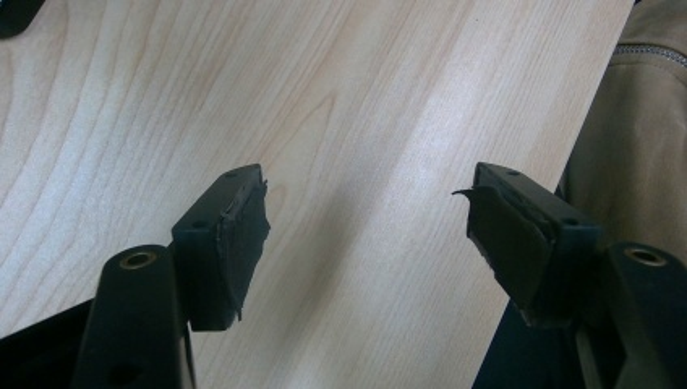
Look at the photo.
What's the distance to pixel [248, 159] from the camera position?
[a] 156 millimeters
[b] 316 millimeters
a
depth from camera for pixel [616, 36]
[a] 98 millimeters
[b] 195 millimeters
b
How much farther from the camera is pixel [673, 190] than pixel [73, 80]?
[a] 46 millimeters
[b] 22 millimeters
a
From this vantage point, how far off is pixel [464, 216]?
[a] 86 millimeters
[b] 176 millimeters
b
Pixel [67, 44]: less than 100 millimeters from camera?
[a] No
[b] Yes
a
What's the distance from my viewpoint to pixel [148, 109]?
[a] 313 millimeters
[b] 34 millimeters
[c] 71 millimeters
[d] 149 millimeters
d
Say how far pixel [616, 36] is from pixel [148, 109].
[a] 98 millimeters
[b] 247 millimeters
[c] 156 millimeters
b
